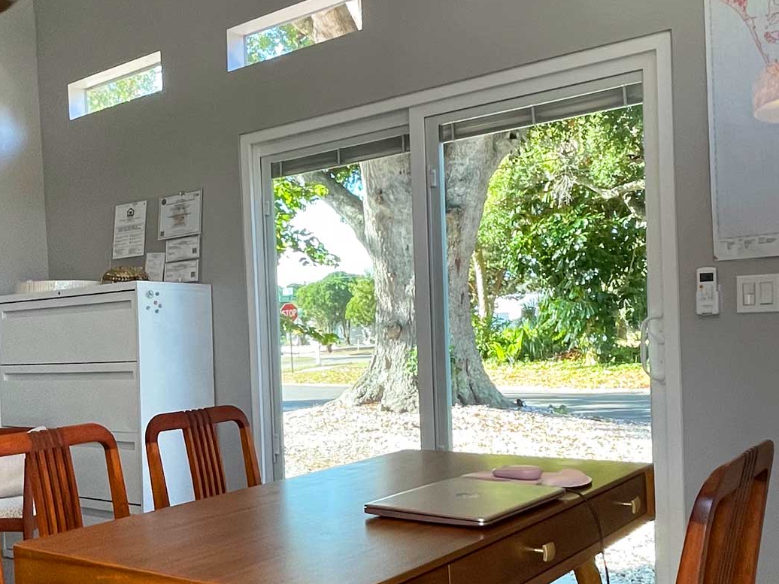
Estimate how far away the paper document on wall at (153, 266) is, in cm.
431.6
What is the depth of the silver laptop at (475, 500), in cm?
156.3
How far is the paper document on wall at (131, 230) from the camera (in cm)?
444.9
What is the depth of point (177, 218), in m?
4.207
